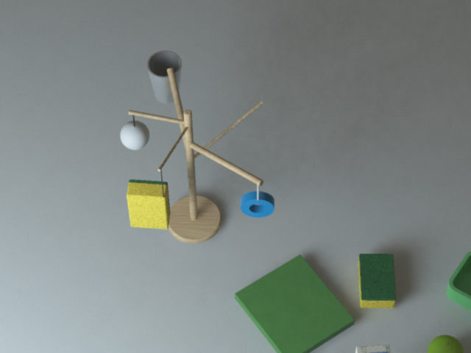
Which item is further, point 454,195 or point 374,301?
point 454,195

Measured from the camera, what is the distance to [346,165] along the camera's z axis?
2927 millimetres

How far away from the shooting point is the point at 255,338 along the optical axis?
2.692m

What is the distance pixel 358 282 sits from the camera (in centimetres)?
276.3

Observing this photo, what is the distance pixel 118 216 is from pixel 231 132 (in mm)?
323

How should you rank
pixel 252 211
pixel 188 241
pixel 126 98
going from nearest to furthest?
pixel 252 211 < pixel 188 241 < pixel 126 98

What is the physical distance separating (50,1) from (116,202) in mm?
601

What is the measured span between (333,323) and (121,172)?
585 mm

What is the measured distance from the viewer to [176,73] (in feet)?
8.824

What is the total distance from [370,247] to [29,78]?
877 mm

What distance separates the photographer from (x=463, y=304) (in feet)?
8.932

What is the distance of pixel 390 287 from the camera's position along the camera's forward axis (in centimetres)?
271.2

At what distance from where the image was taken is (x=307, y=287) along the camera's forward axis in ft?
8.968

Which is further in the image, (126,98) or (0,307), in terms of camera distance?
(126,98)

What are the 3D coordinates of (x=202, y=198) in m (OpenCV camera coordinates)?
(-0.071, 0.048, 2.864)

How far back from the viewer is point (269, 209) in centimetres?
260.8

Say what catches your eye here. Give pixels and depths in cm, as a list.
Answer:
- cup (161, 73): 276.7 cm
- ball (135, 135): 257.6 cm

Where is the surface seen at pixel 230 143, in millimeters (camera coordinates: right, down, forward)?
(-11, -72, 2962)
